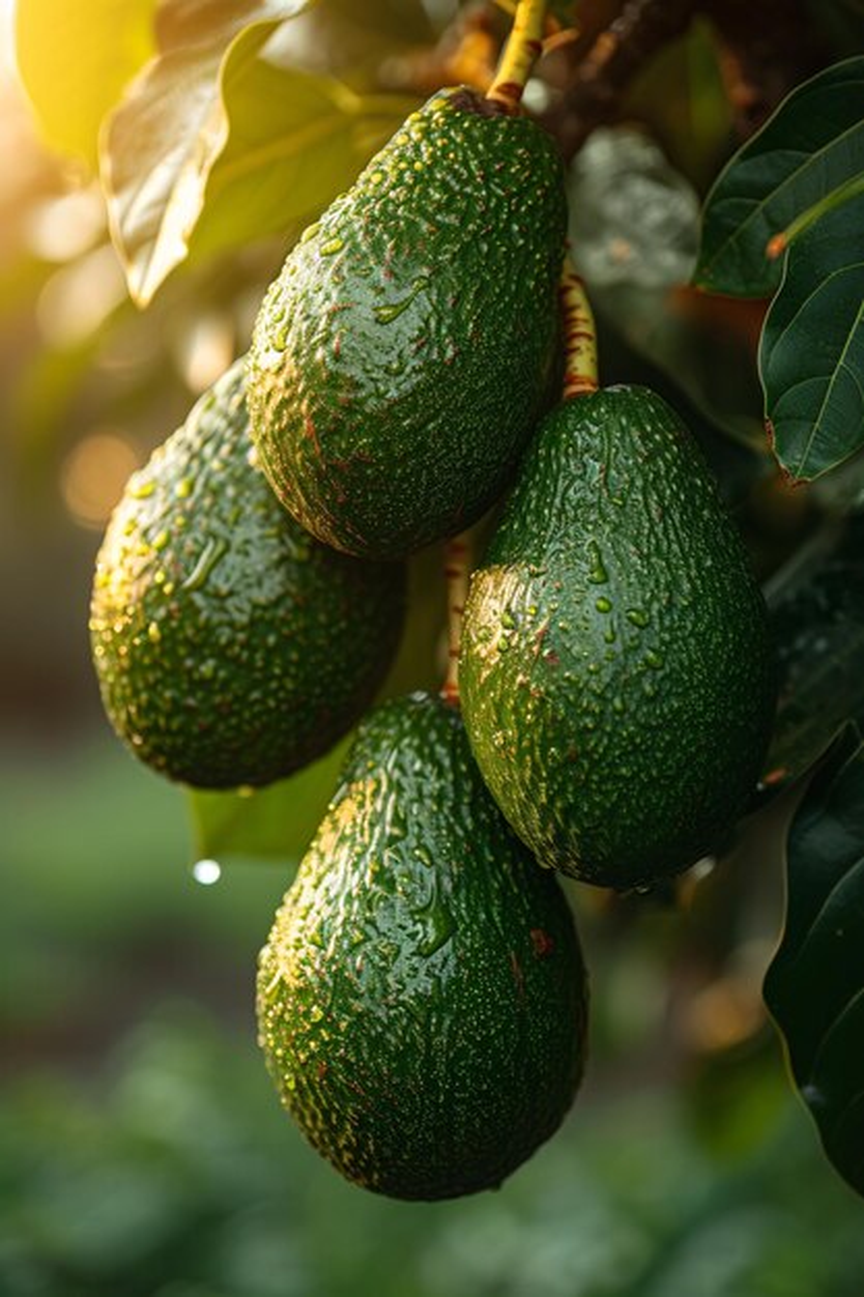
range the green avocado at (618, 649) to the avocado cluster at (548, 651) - 14 millimetres.
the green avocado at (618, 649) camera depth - 488 millimetres.
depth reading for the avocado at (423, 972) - 510 millimetres.
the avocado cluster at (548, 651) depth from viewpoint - 491 millimetres.
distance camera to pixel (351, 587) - 555 millimetres.
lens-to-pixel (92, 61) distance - 641 millimetres.
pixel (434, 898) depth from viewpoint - 515 millimetres.
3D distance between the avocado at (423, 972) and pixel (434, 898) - 16 millimetres.
